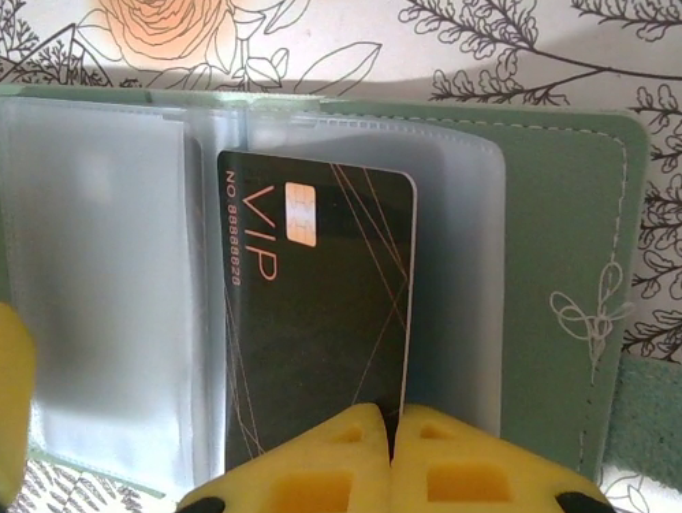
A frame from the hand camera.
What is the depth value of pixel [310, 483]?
73 millimeters
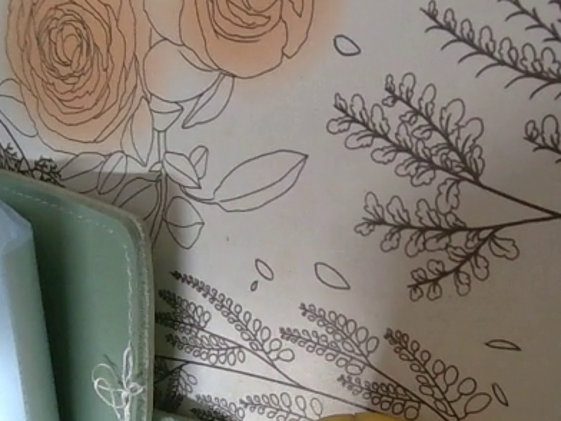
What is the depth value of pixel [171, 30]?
102 millimeters
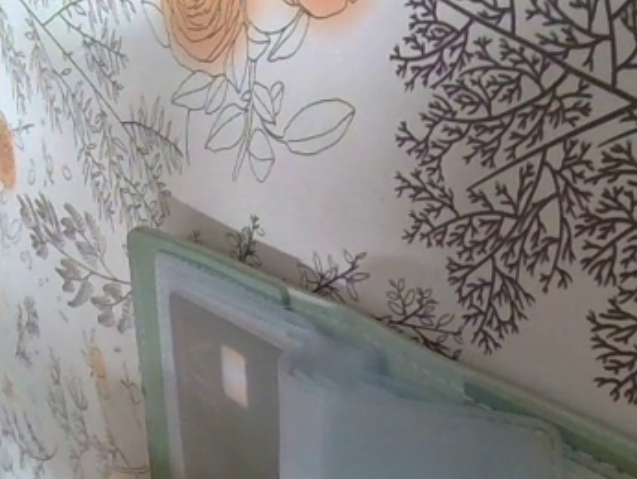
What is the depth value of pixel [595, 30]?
80 millimeters
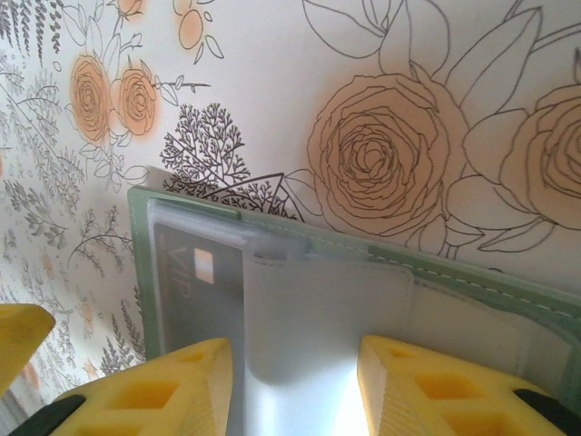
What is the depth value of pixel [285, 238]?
97 millimeters
